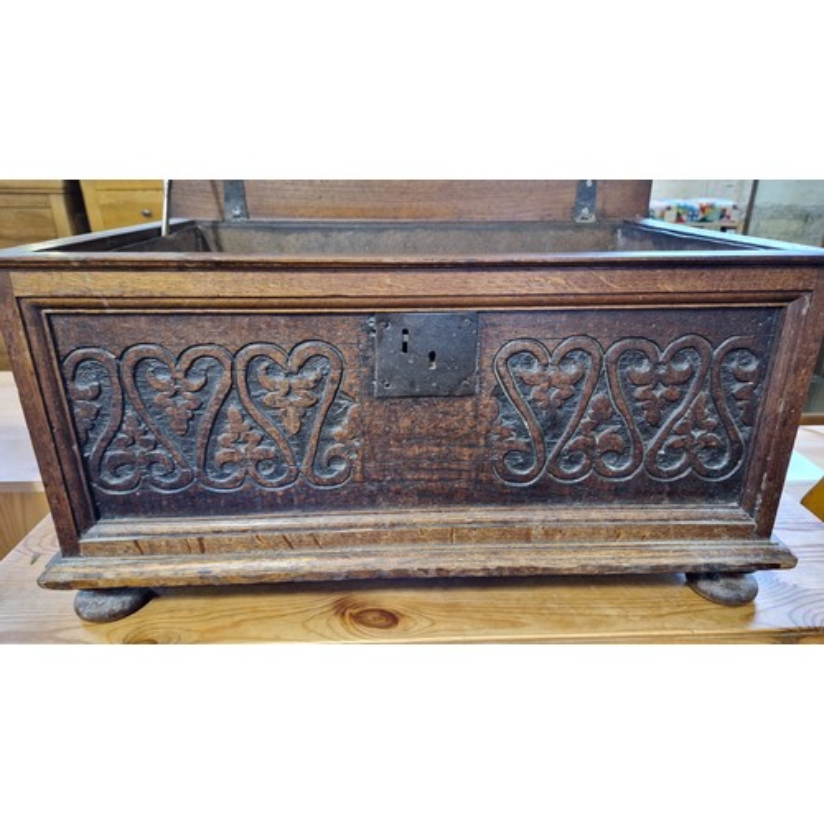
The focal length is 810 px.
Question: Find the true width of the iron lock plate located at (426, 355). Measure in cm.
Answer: 9.0

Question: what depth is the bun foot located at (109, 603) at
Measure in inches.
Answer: 30.1

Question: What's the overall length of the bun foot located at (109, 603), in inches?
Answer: 3.0

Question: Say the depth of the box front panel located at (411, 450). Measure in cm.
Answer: 74.6

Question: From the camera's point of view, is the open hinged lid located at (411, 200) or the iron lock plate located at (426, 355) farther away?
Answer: open hinged lid

